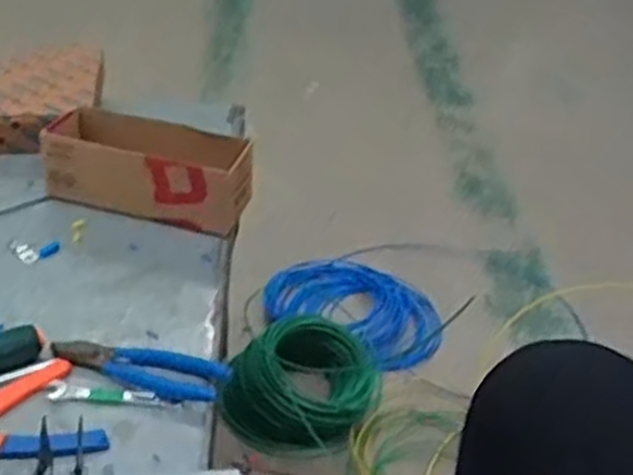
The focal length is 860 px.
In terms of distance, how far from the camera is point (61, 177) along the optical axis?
975 millimetres

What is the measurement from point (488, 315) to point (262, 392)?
0.486 metres

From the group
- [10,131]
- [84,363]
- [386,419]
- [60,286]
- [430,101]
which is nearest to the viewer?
[84,363]

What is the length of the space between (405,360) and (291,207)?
632 mm

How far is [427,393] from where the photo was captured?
1.369m

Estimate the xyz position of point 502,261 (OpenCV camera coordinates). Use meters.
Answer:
(0.351, 0.045, 1.661)

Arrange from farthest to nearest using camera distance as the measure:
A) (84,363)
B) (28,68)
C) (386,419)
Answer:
(386,419) → (28,68) → (84,363)

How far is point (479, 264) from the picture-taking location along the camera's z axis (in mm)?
1659

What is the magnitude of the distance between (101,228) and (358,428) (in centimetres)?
53.7

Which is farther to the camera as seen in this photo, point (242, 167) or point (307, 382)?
point (307, 382)

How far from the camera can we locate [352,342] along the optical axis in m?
1.356

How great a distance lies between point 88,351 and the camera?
0.776 meters

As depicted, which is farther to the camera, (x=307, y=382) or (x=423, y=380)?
(x=423, y=380)

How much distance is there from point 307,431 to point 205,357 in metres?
0.488

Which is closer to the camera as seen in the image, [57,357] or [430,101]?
[57,357]

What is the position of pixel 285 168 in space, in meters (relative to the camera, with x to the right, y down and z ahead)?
(-0.071, -0.158, 1.967)

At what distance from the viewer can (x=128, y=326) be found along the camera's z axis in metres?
0.815

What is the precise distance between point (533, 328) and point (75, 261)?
34.42 inches

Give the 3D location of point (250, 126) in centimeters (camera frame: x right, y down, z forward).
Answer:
(-16.1, -27.3, 209.9)

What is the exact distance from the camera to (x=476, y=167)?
2.099m

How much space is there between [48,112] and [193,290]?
1.152 feet

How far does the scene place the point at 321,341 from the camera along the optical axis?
4.493 ft

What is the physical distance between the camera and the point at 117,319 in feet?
2.698
